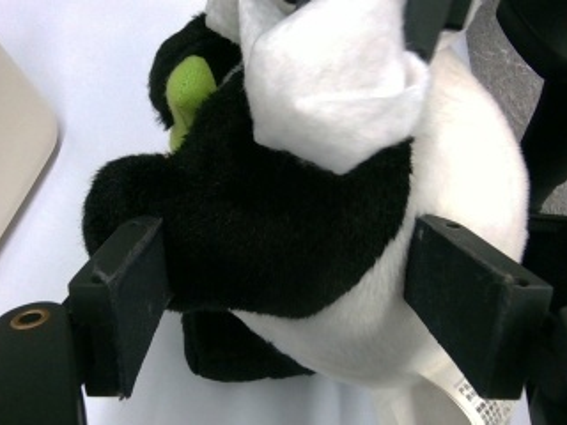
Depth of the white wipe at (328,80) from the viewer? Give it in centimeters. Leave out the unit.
6.7

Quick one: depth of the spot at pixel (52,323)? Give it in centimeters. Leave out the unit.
6.0

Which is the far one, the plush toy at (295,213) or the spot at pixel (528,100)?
spot at pixel (528,100)

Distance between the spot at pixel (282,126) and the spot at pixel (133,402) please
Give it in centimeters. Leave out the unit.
18.8

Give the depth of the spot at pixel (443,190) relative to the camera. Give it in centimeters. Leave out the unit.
10.8

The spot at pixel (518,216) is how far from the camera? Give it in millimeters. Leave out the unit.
116

